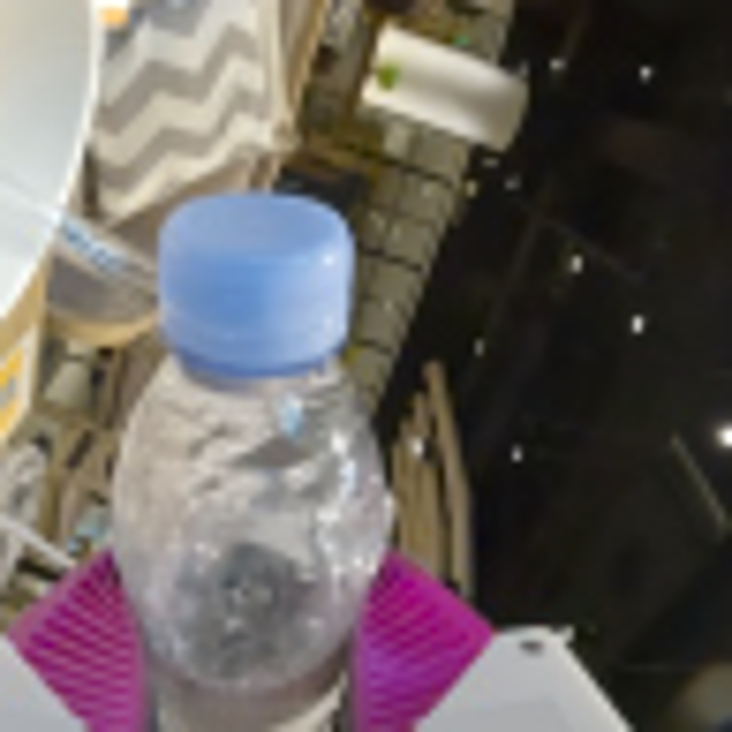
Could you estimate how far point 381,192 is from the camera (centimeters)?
619.3 centimeters
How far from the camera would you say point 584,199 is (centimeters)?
447.1 centimeters
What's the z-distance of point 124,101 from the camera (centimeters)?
98.3 centimeters
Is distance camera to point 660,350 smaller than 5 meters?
Yes
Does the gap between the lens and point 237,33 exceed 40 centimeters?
Yes
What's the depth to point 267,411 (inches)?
3.6 inches
